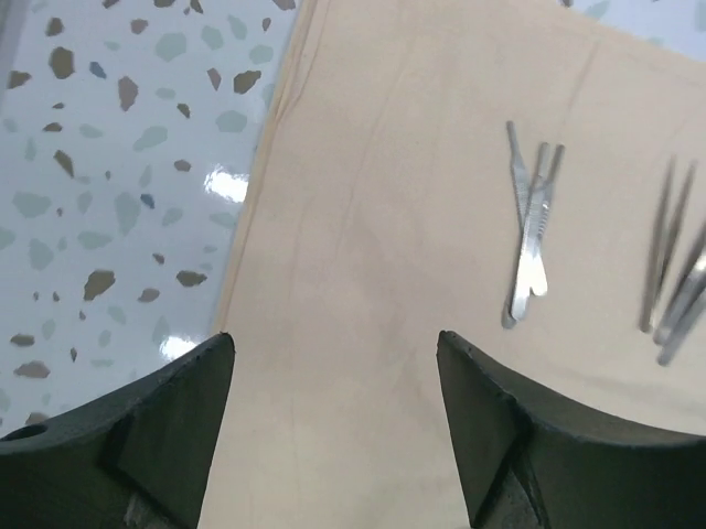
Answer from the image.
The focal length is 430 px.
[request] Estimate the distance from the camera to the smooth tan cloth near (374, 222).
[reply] About 29.1cm
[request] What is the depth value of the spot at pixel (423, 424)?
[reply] About 30.7cm
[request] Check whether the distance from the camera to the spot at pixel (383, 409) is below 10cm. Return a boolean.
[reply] False
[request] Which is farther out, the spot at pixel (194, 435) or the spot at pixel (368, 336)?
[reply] The spot at pixel (368, 336)
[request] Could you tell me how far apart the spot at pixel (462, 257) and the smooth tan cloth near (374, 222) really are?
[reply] About 6.7cm
